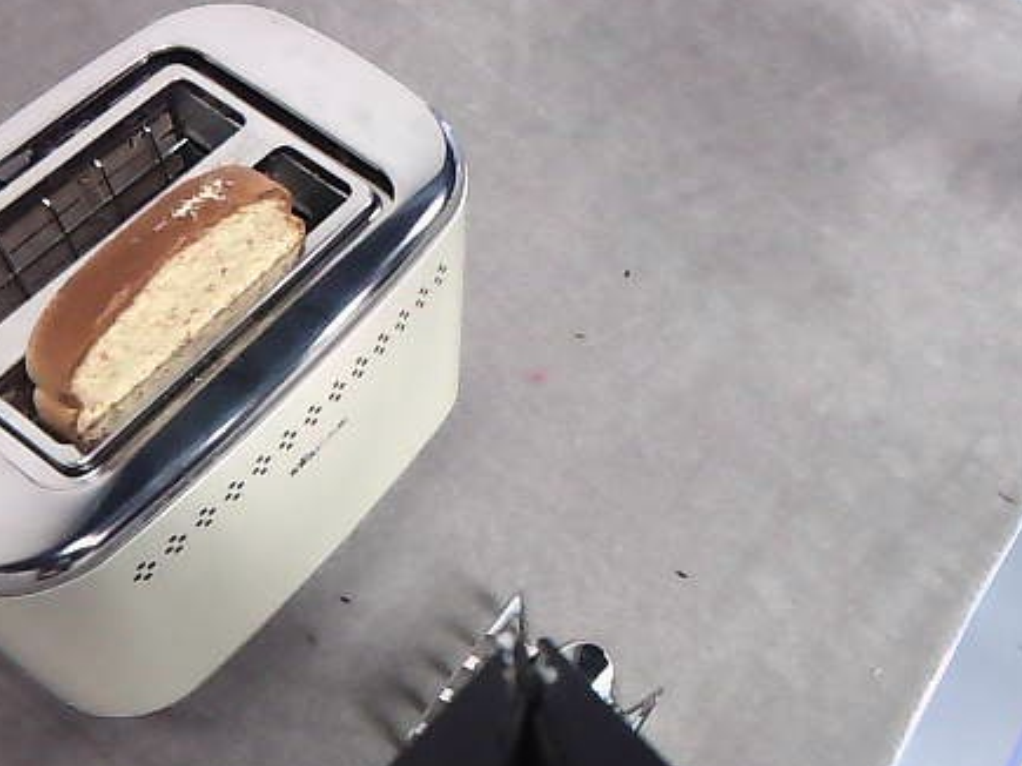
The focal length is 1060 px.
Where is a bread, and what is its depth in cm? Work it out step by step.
Pixel: (210, 247)
Edge pixels: (36, 401), (281, 186)
Size in pixels = sqrt((281 - 36)**2 + (401 - 186)**2) = 326 px
Real size ~ 10.4 cm
Distance = focal length * real size / size in pixels = 1060 * 10.4 / 326 = 33.8 cm
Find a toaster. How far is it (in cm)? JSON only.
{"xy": [120, 562], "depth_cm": 34.7}
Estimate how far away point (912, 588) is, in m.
0.539
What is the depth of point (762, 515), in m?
0.553
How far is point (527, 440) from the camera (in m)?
0.565
